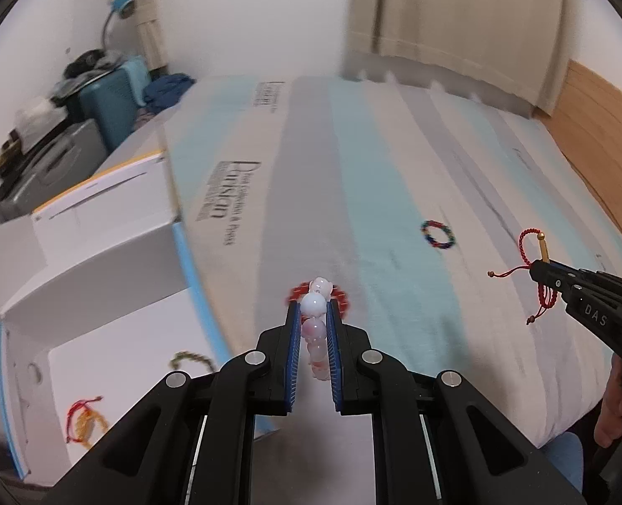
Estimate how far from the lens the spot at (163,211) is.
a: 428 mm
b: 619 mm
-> a
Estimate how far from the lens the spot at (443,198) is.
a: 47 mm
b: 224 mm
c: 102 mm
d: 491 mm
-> d
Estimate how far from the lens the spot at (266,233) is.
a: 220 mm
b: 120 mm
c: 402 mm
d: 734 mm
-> c
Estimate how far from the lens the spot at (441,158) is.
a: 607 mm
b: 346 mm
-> a
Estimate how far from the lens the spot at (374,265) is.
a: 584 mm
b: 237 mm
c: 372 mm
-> c
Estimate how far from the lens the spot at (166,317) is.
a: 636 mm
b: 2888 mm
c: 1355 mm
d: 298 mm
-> d
